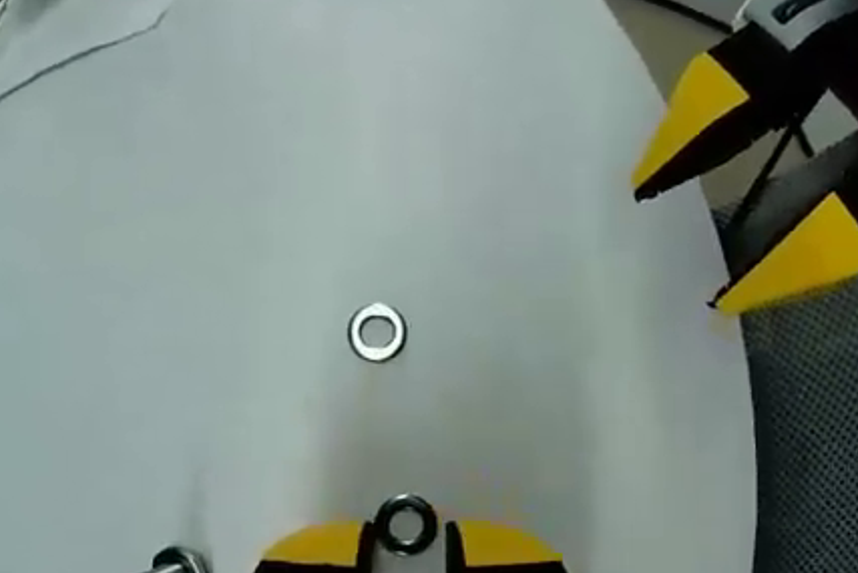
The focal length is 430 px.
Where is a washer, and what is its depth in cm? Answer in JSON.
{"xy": [380, 312], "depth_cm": 14.7}
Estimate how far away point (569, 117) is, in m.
0.175
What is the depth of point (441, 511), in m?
0.129
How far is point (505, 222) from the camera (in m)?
0.158
